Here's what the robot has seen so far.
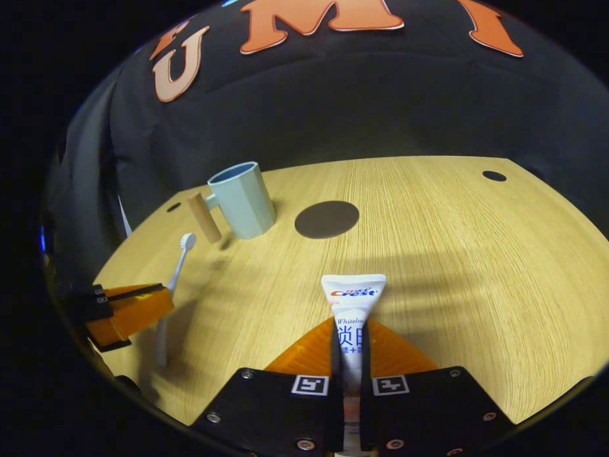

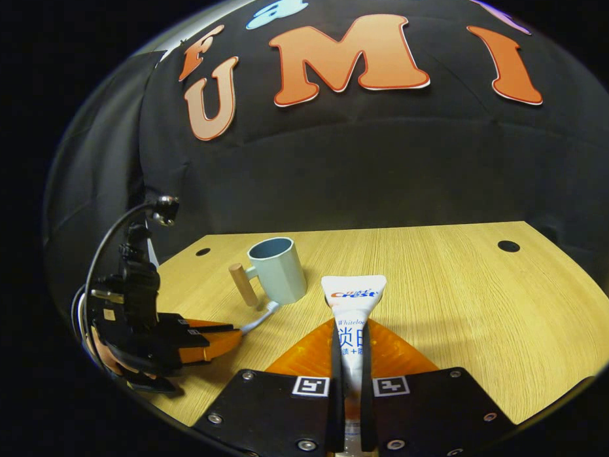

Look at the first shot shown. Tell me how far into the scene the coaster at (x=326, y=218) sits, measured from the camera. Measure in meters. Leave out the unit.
0.285
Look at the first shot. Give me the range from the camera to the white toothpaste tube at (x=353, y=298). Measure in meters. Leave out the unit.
0.144
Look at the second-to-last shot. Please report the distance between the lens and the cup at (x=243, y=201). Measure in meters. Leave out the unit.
0.261
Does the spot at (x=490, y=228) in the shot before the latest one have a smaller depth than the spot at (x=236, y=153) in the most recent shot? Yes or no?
Yes.
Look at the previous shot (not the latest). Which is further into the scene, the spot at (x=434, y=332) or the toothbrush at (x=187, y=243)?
toothbrush at (x=187, y=243)
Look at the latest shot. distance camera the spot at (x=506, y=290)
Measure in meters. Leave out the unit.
0.188
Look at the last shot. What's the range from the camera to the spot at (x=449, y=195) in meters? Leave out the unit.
0.377
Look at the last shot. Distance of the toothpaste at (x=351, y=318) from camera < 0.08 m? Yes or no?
No.
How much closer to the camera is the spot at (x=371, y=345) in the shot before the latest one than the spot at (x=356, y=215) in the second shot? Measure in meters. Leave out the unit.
0.402
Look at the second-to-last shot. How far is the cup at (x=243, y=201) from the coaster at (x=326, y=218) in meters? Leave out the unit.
0.116
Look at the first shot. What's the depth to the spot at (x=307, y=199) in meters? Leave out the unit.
0.348
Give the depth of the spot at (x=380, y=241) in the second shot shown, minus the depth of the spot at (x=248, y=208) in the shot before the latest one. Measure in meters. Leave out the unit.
0.166
